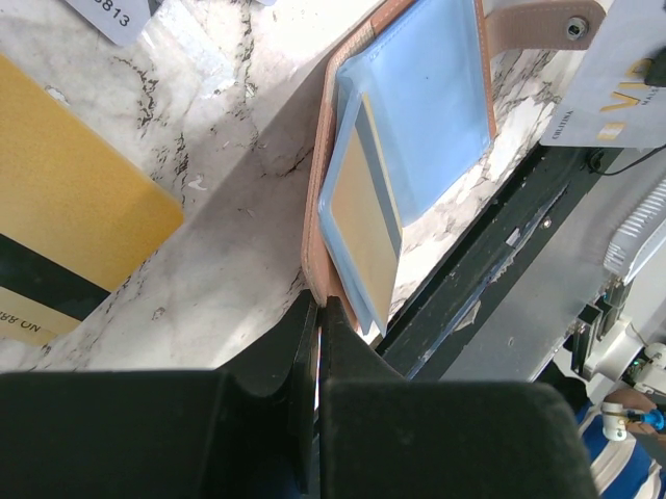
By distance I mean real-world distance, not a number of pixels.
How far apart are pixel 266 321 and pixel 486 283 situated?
225 mm

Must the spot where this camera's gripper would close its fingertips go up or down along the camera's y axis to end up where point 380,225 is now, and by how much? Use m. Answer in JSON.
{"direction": "up", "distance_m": 0.031}

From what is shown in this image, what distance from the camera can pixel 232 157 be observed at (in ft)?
0.46

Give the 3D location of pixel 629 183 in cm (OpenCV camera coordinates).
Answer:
(36.6, -8.9, 50.2)

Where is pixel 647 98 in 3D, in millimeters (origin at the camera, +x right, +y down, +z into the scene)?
(123, -62, 159)

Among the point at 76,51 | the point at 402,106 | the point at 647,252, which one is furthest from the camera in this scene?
the point at 647,252

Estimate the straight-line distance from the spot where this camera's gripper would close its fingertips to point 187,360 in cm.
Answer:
6.7

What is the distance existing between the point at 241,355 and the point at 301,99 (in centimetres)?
9.8

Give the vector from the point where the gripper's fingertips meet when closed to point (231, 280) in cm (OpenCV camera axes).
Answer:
(-3.6, -0.8, 1.8)

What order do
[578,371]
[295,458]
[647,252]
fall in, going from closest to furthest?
[295,458], [647,252], [578,371]

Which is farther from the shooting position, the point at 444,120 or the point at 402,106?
the point at 444,120

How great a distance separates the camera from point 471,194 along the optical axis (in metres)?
0.26

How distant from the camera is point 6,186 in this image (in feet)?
0.33

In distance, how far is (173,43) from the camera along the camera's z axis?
0.11 m

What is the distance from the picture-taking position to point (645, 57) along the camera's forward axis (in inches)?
5.67

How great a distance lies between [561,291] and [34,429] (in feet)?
2.01

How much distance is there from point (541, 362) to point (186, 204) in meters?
0.73

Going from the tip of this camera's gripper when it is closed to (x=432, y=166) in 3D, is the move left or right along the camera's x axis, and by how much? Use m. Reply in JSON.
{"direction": "right", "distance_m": 0.053}

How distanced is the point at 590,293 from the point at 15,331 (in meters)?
0.78

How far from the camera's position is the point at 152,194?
126mm

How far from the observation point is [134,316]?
14.6 centimetres

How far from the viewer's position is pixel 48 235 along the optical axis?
0.11 metres

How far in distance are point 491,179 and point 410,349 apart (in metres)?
0.14

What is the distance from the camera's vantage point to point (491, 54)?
0.20m

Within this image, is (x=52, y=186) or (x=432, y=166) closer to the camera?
(x=52, y=186)

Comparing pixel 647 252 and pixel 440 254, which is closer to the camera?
pixel 440 254

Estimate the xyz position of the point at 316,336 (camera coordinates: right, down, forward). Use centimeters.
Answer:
(-0.5, 2.2, 10.9)
